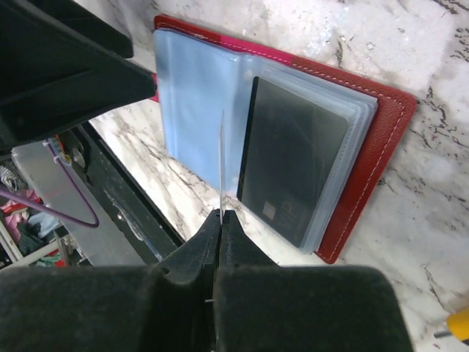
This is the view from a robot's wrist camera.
What distance along the pointing axis separates the jaws from the black VIP card?
A. 3.3 cm
B. 4.9 cm
C. 2.2 cm
=> C.
Measured only along the gripper's pointing direction, how far away from the fingertips is the red card holder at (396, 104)?
=> 1.2 cm.
left/right distance from the fingertips to the black VIP card
A. 3.4 cm left
B. 3.4 cm right
=> B.
Relative to the gripper, is the red card holder on the left?
A. Yes
B. No
=> B.
